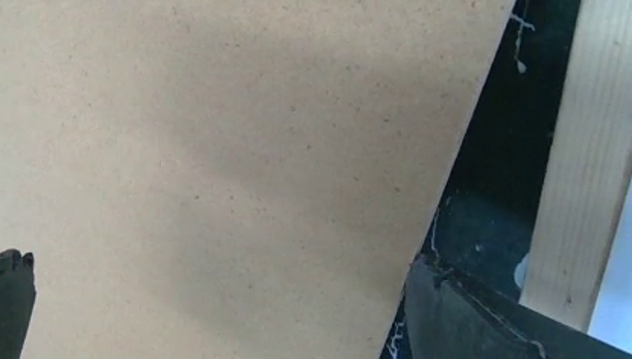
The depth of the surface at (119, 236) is 249 millimeters.
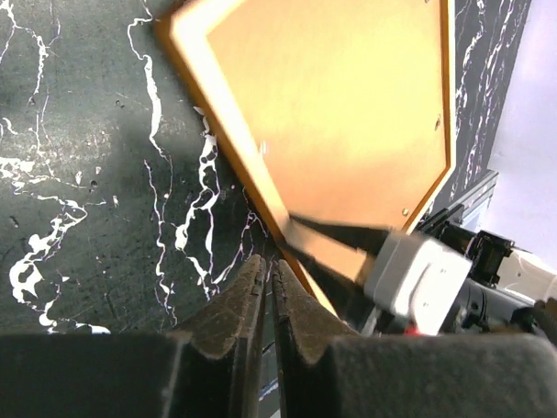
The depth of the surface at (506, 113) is 850 millimeters.
